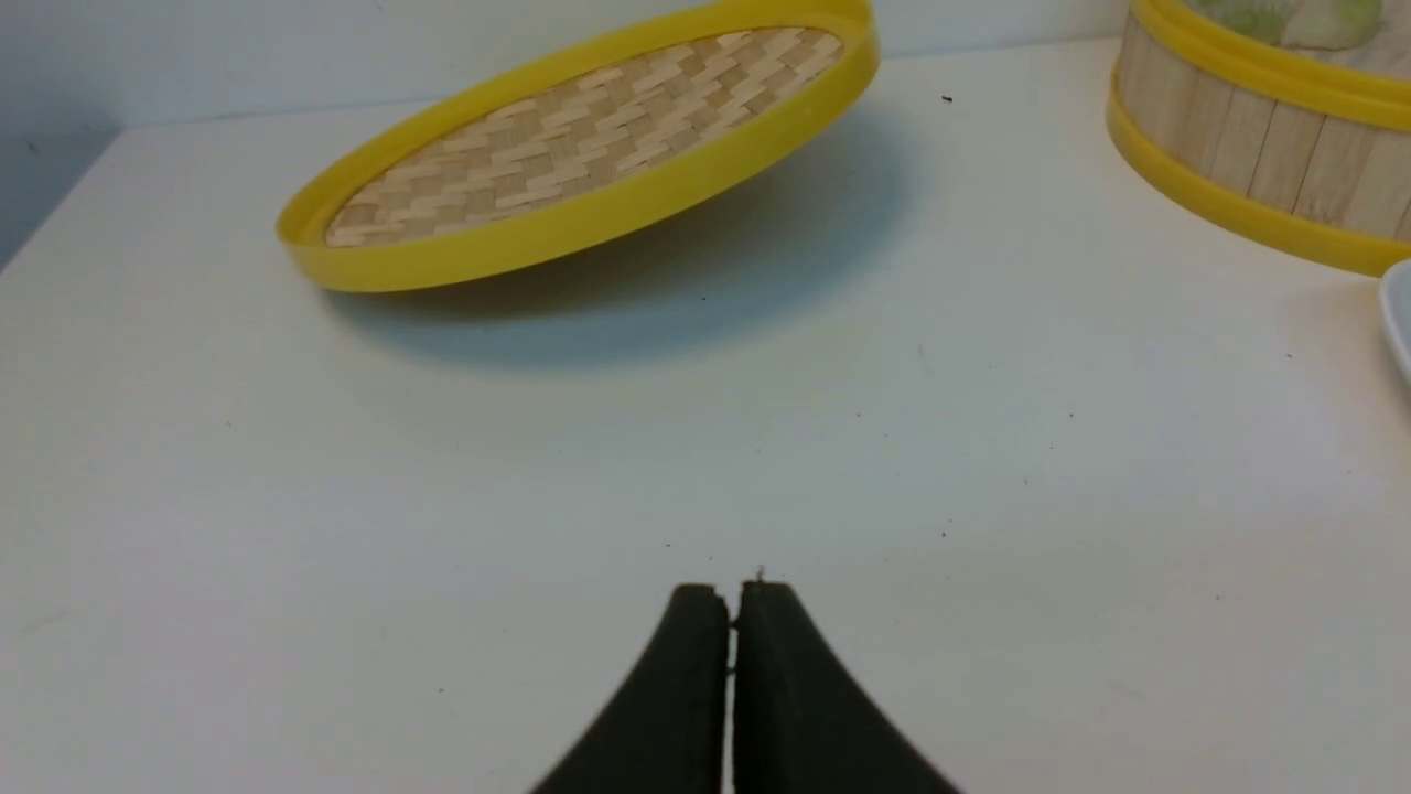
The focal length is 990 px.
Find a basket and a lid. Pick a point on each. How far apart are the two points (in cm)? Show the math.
Basket: pixel (1247, 143), depth ≈ 38.5 cm
Lid: pixel (584, 143), depth ≈ 46.1 cm
Gap in the image plane ≈ 26.5 cm
Depth gap = 46.1 − 38.5 = 7.6 cm
Distance = √(gap in the image plane² + depth gap²) = √(26.5² + 7.6²) = 27.6 cm
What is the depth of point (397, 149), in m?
0.470
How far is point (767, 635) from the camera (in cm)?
10.0
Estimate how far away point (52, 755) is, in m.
0.258
